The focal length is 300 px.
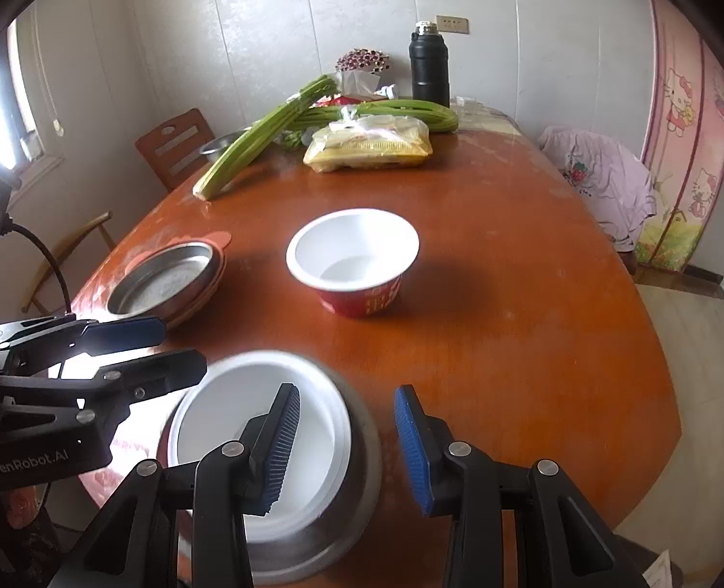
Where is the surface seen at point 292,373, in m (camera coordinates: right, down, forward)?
(-0.039, 0.044, 0.160)

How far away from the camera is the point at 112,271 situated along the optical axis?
1.240ft

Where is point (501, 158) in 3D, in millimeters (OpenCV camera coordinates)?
(274, -268, 498)

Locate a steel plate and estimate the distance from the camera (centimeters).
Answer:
(166, 278), 29.6 centimeters

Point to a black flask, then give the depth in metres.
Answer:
(428,65), 0.579 metres

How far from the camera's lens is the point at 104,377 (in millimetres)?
77

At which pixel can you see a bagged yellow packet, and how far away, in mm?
(369, 145), 447 mm

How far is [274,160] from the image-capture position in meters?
0.57

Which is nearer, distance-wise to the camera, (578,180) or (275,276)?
(275,276)

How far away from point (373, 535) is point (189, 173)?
139.7cm

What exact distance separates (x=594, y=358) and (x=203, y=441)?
1.009 ft

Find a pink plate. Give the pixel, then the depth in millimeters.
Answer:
(215, 238), 316 millimeters

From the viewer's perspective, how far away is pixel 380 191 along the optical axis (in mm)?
417

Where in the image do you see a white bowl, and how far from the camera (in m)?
[224, 419], 0.162 m

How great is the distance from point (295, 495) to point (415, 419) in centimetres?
11.9

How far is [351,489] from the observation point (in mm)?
119

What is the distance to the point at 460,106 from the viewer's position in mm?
814

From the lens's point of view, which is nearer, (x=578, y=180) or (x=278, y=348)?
(x=278, y=348)

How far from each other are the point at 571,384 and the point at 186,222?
565mm

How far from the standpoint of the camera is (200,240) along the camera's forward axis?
12.37 inches

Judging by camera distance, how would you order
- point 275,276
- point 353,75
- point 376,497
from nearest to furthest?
point 376,497 → point 275,276 → point 353,75

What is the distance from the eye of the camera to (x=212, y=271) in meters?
0.27

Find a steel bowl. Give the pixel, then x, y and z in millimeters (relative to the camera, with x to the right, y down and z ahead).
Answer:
(365, 448), at (2, 78, 137)
